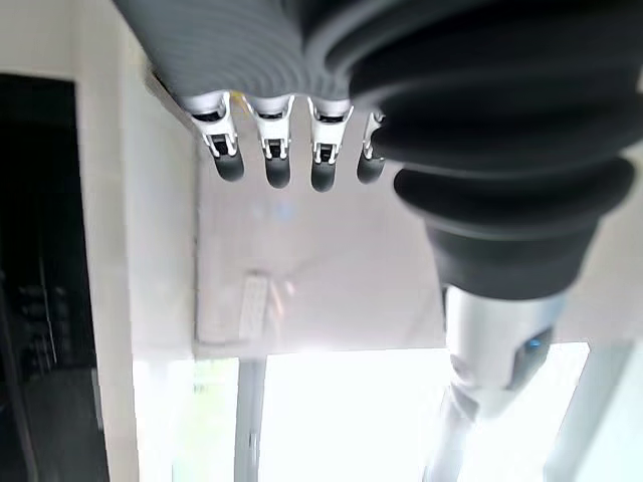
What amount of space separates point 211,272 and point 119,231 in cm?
59.0

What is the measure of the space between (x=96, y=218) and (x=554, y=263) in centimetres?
39.9

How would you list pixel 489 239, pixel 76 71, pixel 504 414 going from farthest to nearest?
pixel 76 71
pixel 504 414
pixel 489 239

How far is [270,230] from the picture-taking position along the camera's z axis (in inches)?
36.38

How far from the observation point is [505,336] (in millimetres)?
85

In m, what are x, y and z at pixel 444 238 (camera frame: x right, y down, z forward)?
(0.027, -0.004, 0.072)

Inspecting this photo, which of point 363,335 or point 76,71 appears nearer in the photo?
point 76,71

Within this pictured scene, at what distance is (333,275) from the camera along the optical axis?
101.5 centimetres

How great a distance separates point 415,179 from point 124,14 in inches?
2.35

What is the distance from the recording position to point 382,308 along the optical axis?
1.102 m

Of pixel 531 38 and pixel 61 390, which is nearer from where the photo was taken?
pixel 531 38

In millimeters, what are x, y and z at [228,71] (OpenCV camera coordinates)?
(-19, -36, 61)

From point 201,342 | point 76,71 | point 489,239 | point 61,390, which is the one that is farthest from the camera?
point 201,342

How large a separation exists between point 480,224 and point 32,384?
571 millimetres

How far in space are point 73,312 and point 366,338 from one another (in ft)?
2.935

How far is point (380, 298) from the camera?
1.085 metres

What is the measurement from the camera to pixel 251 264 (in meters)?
0.941

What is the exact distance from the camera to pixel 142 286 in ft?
1.367

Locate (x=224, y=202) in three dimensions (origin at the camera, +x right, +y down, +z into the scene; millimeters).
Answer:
(-288, -155, 870)

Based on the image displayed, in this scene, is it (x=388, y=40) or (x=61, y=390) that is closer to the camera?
(x=388, y=40)

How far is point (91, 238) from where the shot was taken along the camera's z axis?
0.338m

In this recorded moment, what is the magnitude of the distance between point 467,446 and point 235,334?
77.7 cm

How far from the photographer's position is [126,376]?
0.397 m
